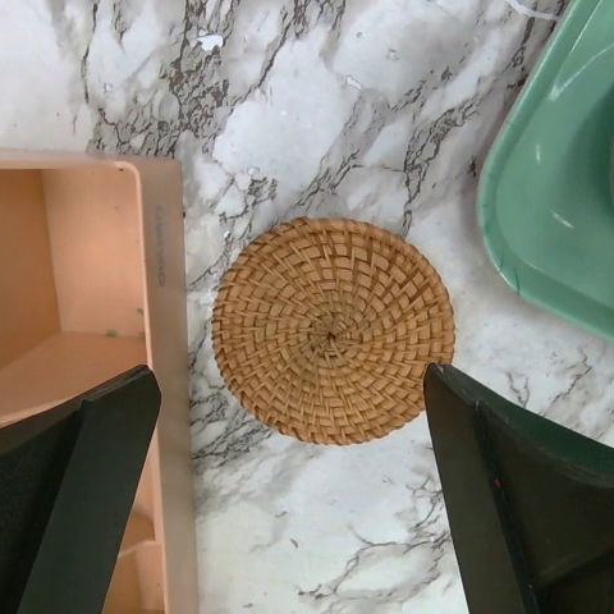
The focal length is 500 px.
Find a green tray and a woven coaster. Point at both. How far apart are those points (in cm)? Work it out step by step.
Green tray: at (558, 243), depth ≈ 20.1 cm
Woven coaster: at (333, 316), depth ≈ 21.8 cm
Difference in the image plane ≈ 9.5 cm
Depth difference = 21.8 - 20.1 = 1.7 cm
Total distance = sqrt(difference in the image plane^2 + depth difference^2) = sqrt(9.5^2 + 1.7^2) = 9.7 cm
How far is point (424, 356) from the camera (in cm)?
22.0
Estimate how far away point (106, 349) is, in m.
0.219
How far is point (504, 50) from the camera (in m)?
0.184
